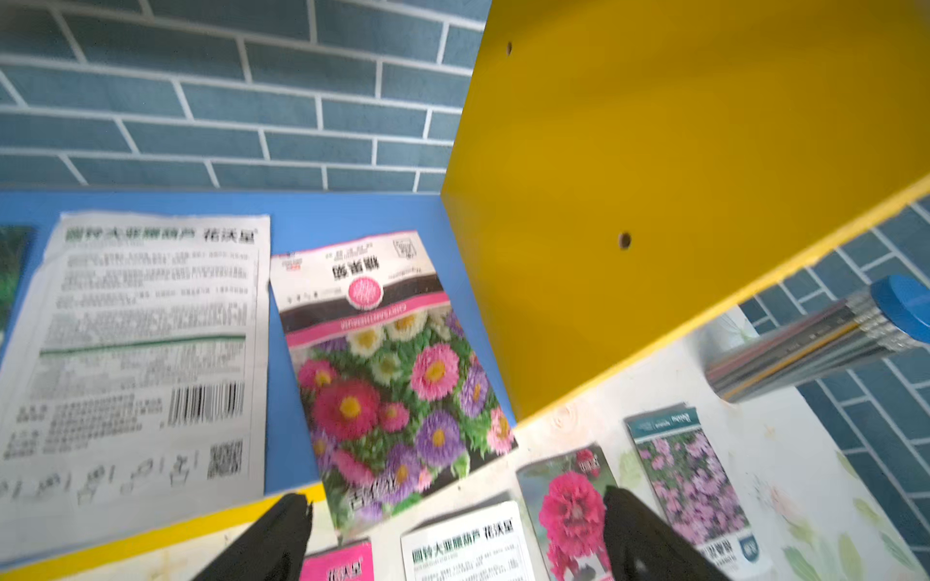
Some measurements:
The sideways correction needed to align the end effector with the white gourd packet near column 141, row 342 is 17.0 cm to the left.
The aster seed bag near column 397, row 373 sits 12.0 cm from the gripper's fingertips.
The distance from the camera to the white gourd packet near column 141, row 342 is 17.7 cm.
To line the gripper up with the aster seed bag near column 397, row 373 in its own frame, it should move 3.6 cm to the left and 3.9 cm down.
